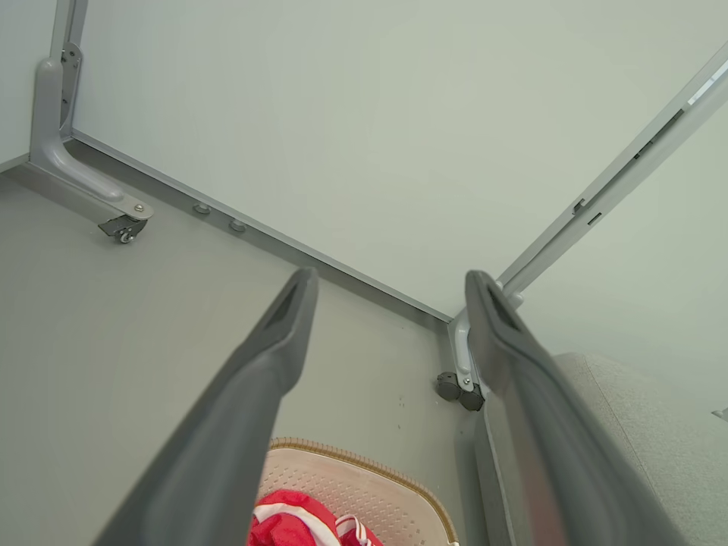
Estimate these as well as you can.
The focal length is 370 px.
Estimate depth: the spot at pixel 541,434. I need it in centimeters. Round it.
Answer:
That's 6 centimeters.
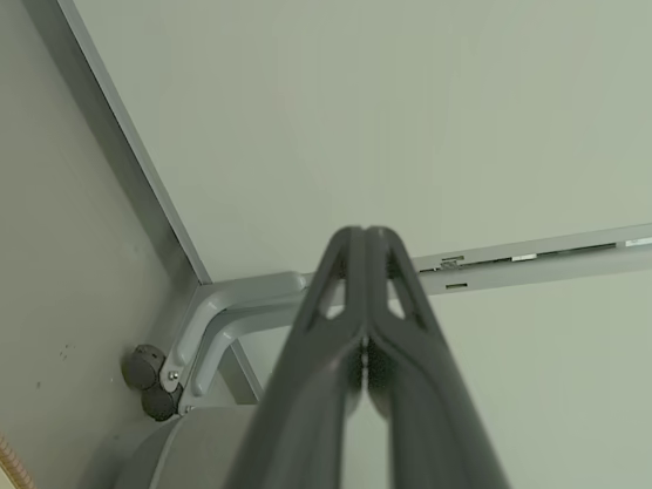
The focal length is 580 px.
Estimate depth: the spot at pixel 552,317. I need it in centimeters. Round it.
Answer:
That's 94 centimeters.
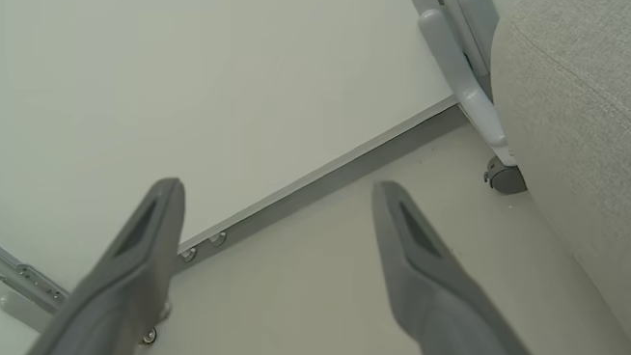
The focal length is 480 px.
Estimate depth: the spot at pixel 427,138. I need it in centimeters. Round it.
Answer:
That's 90 centimeters.
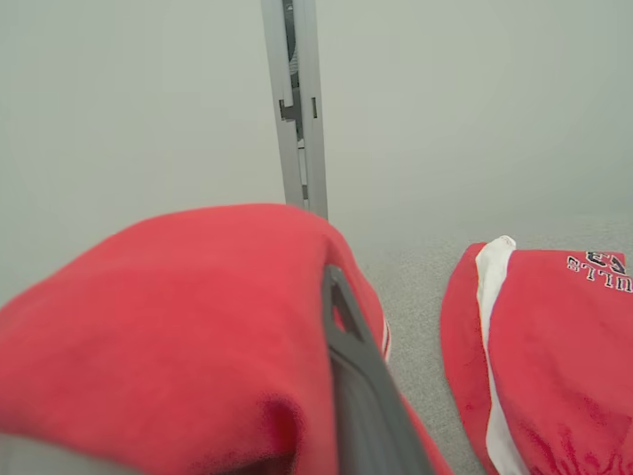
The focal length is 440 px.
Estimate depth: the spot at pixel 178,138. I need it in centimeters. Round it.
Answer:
That's 74 centimeters.
